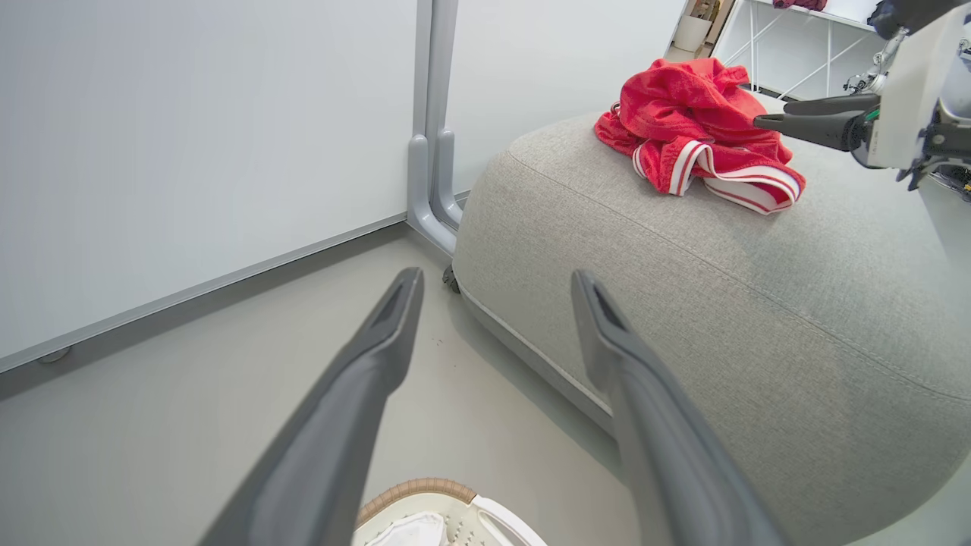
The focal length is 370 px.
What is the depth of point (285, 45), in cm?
44.8
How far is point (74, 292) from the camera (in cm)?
41.6
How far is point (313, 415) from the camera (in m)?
0.063
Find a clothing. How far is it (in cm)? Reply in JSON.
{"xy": [683, 106], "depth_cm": 36.9}
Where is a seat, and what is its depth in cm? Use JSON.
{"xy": [683, 303], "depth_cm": 34.7}
